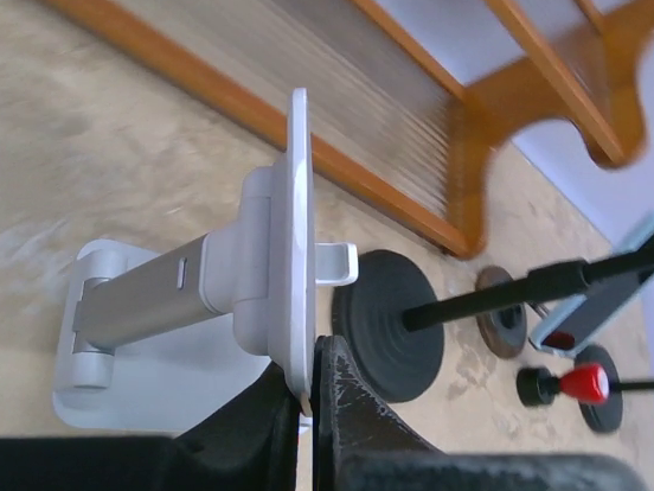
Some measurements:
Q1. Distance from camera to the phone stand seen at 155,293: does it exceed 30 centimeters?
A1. No

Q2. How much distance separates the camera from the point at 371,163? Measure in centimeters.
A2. Approximately 41.6 centimeters

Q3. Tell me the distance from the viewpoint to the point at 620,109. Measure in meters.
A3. Approximately 0.382 meters

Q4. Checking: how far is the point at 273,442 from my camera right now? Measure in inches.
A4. Approximately 3.0 inches

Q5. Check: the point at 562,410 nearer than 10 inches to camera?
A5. No

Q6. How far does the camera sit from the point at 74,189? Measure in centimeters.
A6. Approximately 24.8 centimeters

